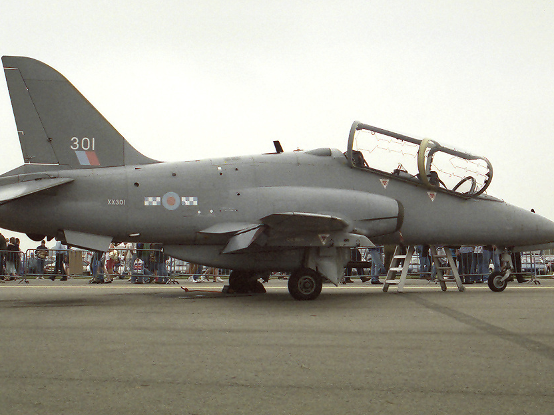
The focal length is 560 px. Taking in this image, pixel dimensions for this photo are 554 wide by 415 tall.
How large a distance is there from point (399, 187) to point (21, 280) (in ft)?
48.9

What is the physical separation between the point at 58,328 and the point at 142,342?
1.55 m

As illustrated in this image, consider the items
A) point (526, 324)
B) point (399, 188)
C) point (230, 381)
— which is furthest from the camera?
point (399, 188)

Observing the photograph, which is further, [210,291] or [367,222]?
[210,291]

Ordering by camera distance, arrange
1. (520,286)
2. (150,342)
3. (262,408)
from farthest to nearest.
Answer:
1. (520,286)
2. (150,342)
3. (262,408)

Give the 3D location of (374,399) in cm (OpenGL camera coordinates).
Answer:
(57, -112, -324)

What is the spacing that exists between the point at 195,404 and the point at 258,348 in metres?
1.89

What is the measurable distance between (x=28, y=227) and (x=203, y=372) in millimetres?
6936

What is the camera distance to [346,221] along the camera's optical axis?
32.7 ft

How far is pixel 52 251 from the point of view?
22199 mm

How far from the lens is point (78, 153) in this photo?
10.4 meters

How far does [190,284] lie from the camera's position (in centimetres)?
1883

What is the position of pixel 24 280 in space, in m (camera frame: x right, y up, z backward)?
(-8.74, -2.52, -19.33)

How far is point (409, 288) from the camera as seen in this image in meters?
14.3

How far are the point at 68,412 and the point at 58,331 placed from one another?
340 centimetres

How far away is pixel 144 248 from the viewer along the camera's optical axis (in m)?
19.8

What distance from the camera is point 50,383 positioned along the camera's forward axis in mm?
3662

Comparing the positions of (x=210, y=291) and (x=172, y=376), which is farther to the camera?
(x=210, y=291)

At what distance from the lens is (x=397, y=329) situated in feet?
20.2

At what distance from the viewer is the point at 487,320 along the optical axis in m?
6.80

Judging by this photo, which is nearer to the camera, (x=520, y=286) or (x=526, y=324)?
(x=526, y=324)

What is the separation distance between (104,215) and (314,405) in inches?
302

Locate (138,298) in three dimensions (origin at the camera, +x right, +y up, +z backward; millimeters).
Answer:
(-2769, -1822, -11185)
